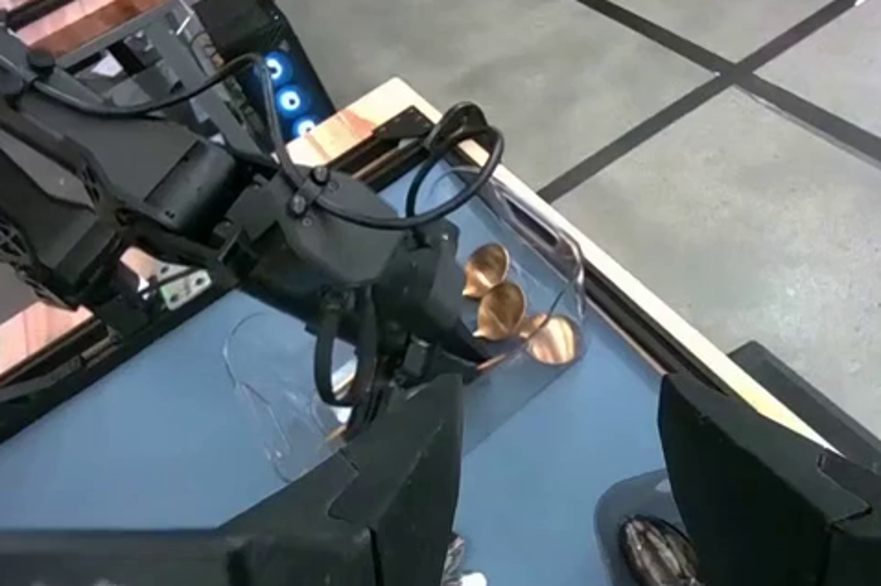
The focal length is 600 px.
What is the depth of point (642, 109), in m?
1.914
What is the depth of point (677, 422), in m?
0.098
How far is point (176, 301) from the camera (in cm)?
62.5
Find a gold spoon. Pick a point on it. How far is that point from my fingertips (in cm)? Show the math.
Where the fingertips would meet: pixel (575, 405), depth ≈ 10.9 cm
Gold spoon: pixel (487, 268), depth ≈ 53.3 cm
Forward = object depth - fingertip depth = 53.3 - 10.9 = 42.4 cm
Right of the fingertips ≈ -3.7 cm
Down from the fingertips ≈ -5.0 cm
Straight-line distance = √(forward² + right² + down²) = √(42.4² + (-3.7)² + (-5.0)²) = 42.9 cm
